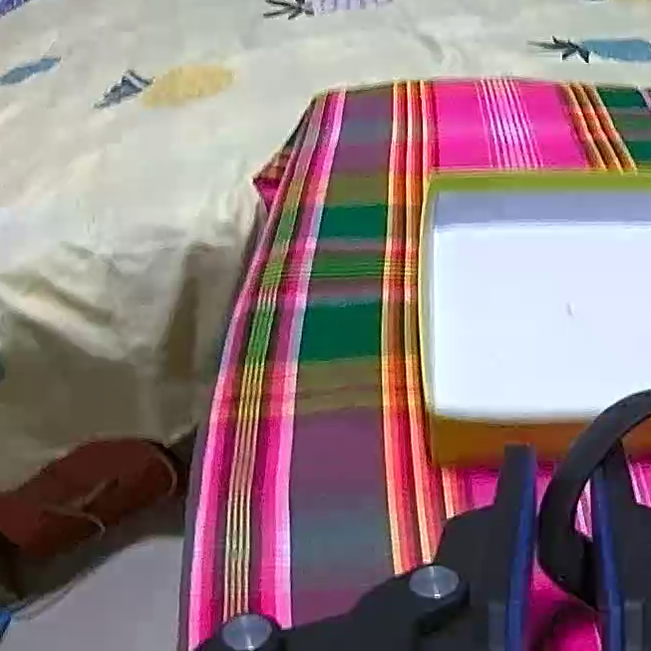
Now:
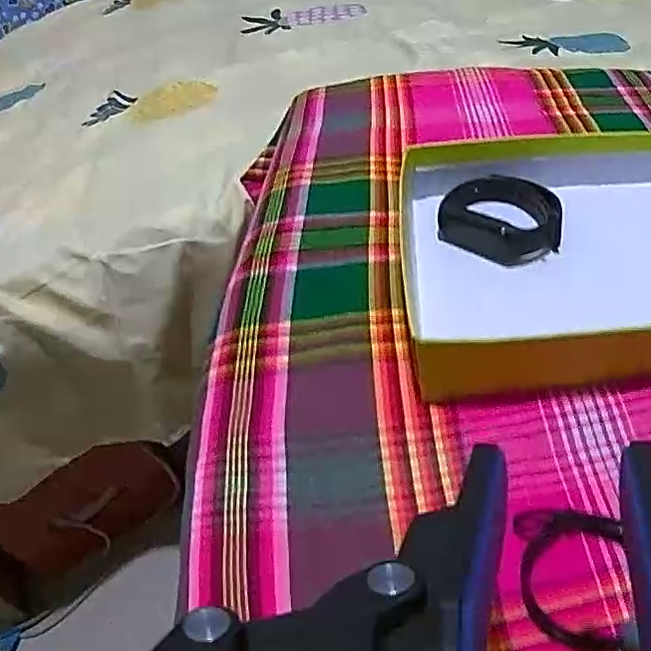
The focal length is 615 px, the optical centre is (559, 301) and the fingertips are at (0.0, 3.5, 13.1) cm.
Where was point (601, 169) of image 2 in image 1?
[633, 209]
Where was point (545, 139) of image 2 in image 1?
[576, 173]
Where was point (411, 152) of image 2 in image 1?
[433, 175]
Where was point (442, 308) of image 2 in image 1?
[458, 357]
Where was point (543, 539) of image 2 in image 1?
[553, 628]
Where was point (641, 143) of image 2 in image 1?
out of view
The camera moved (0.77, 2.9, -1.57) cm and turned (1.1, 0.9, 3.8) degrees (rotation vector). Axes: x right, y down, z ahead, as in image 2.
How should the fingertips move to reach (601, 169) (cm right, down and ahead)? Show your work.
Match in image 1: (633, 209)
Lens distortion: small
Without the rotation = (633, 209) rotated by (-1.1, -0.9, -3.8) degrees = (617, 217)
Parallax in y = 217 - 169 = 48 px
Pixels from centre = 217 - 301 = -84 px
Depth = (focal length * move down - pixels from centre * move ahead) / parallax = (615 * 2.9 - (-84) * (-1.57)) / 48 = (1783.5 - 131.88) / 48 = 1651.62 / 48 = 34.4 cm
Right of the camera = (x - centre x) * depth / focal length = (601 - 559) * 34.4 / 615 = 2.3 cm
Down from the camera = (y - centre y) * depth / focal length = (169 - 301) * 34.4 / 615 = -7.4 cm
Offset = (right, down, depth) - fingertips = (2.3, -7.4, 34.4) - (0.0, 3.5, 13.1) = (2.3, -10.9, 21.3) cm
Between the fingers? no
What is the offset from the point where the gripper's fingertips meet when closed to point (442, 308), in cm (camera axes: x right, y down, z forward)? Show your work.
Match in image 1: (458, 357)
Lens distortion: small
Without the rotation = (458, 357) rotated by (-1.1, -0.9, -3.8) degrees = (452, 376)
Parallax in y = 376 - 308 = 68 px
Pixels from centre = 376 - 301 = 75 px
Depth = (focal length * move down - pixels from centre * move ahead) / parallax = (615 * 2.9 - 75 * (-1.57)) / 68 = (1783.5 - (-117.75)) / 68 = 1901.25 / 68 = 28.0 cm
Right of the camera = (x - centre x) * depth / focal length = (442 - 559) * 28.0 / 615 = -5.3 cm
Down from the camera = (y - centre y) * depth / focal length = (308 - 301) * 28.0 / 615 = 0.3 cm
Offset = (right, down, depth) - fingertips = (-5.3, 0.3, 28.0) - (0.0, 3.5, 13.1) = (-5.3, -3.2, 14.9) cm
Between the fingers? no
